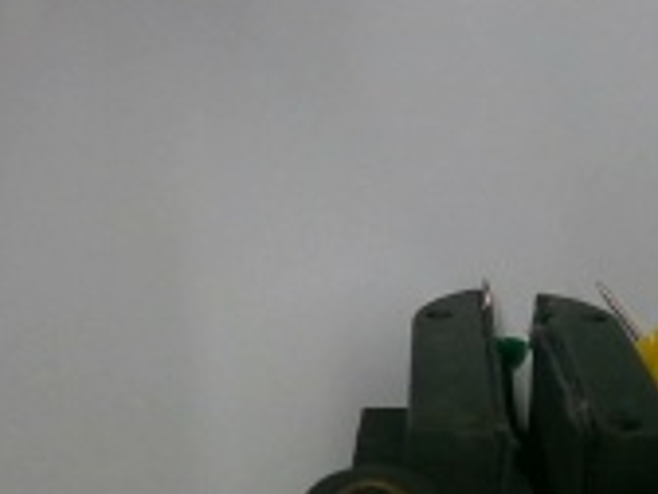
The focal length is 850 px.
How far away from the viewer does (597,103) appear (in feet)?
0.433

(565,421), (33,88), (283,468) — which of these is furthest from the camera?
(33,88)

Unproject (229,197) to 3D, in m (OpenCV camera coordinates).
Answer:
(-0.014, -0.007, 0.131)

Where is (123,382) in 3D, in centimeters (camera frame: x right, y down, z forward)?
(-2.8, 1.9, 11.9)

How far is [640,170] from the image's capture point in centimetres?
12.6

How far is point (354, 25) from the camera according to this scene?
144 millimetres

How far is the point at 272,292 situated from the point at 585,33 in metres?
0.067

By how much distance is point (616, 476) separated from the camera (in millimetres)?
69

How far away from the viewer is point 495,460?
7.1 cm

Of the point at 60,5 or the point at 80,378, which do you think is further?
the point at 60,5

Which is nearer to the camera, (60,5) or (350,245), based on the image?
(350,245)

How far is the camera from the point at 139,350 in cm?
12.1

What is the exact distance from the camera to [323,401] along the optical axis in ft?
0.377

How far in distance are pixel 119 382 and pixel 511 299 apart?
5.5 centimetres

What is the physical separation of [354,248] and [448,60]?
37 millimetres

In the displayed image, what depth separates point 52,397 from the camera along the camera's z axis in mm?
120

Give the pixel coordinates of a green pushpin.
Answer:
[511, 354]

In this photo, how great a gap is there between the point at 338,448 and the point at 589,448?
47mm
